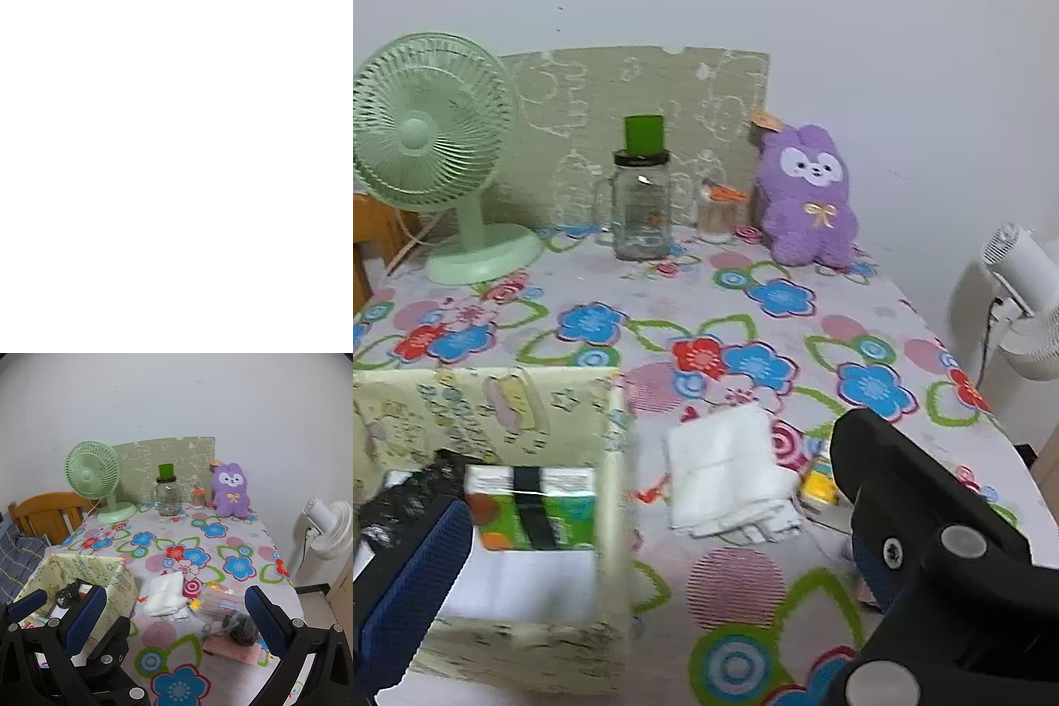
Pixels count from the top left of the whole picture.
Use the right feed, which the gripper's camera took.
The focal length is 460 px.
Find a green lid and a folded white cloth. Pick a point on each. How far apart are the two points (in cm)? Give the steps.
Green lid: pixel (643, 136), depth ≈ 50.4 cm
Folded white cloth: pixel (725, 474), depth ≈ 27.6 cm
Difference across the image ≈ 35.0 cm
Depth difference = 50.4 - 27.6 = 22.8 cm
Straight-line distance = √(difference across the image² + depth difference²) = √(35.0² + 22.8²) = 41.8 cm
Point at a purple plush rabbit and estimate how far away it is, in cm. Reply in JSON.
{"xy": [807, 193], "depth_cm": 55.7}
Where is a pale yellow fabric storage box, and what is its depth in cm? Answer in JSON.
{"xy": [476, 404], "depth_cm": 25.9}
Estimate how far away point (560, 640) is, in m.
0.136
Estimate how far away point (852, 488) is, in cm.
8.6
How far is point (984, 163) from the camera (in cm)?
62.0
